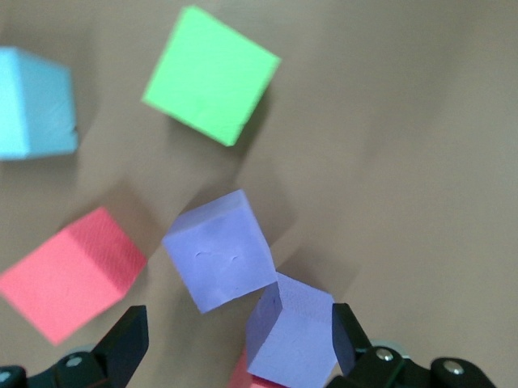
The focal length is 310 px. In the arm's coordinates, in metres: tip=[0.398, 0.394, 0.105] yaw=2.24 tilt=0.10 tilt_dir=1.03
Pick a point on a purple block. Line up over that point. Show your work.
Purple block: pixel (216, 246)
Spot straight below the gripper: (241, 271)
Offset right in the image ≈ -0.016 m
Offset up in the image ≈ 0.018 m
Image right, in the arm's axes = (cos(yaw), sin(yaw)) = (cos(2.24), sin(2.24)) = (-0.620, 0.784)
Image up, in the arm's axes = (-sin(yaw), cos(yaw)) = (-0.784, -0.620)
Move = offset right · image right + offset up · image up = -0.016 · (-0.620, 0.784) + 0.018 · (-0.784, -0.620) = (-0.004, -0.024) m
New position = tip + move = (0.398, 0.394) + (-0.004, -0.024) = (0.394, 0.370) m
Length of the move = √((-0.004)² + (-0.024)²) = 0.024 m
Lined up before moving (within 0.02 m)? 0.024 ≥ 0.02, so no
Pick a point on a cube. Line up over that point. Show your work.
Cube: pixel (211, 77)
Spot straight below the gripper: (241, 271)
Offset right in the image ≈ -0.014 m
Offset up in the image ≈ 0.122 m
Image right, in the arm's axes = (cos(yaw), sin(yaw)) = (cos(2.24), sin(2.24)) = (-0.620, 0.784)
Image up, in the arm's axes = (-sin(yaw), cos(yaw)) = (-0.784, -0.620)
Move = offset right · image right + offset up · image up = -0.014 · (-0.620, 0.784) + 0.122 · (-0.784, -0.620) = (-0.087, -0.087) m
New position = tip + move = (0.398, 0.394) + (-0.087, -0.087) = (0.311, 0.307) m
Length of the move = √((-0.087)² + (-0.087)²) = 0.123 m
Lined up before moving (within 0.02 m)? 0.123 ≥ 0.02, so no
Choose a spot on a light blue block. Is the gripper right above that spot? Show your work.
Light blue block: pixel (36, 94)
Spot straight below the gripper: (241, 271)
Offset right in the image ≈ -0.127 m
Offset up in the image ≈ 0.116 m
Image right, in the arm's axes = (cos(yaw), sin(yaw)) = (cos(2.24), sin(2.24)) = (-0.620, 0.784)
Image up, in the arm's axes = (-sin(yaw), cos(yaw)) = (-0.784, -0.620)
Move = offset right · image right + offset up · image up = -0.127 · (-0.620, 0.784) + 0.116 · (-0.784, -0.620) = (-0.012, -0.171) m
New position = tip + move = (0.398, 0.394) + (-0.012, -0.171) = (0.386, 0.223) m
Length of the move = √((-0.012)² + (-0.171)²) = 0.171 m
Lined up (within 0.02 m)? 0.171 ≥ 0.02, so no
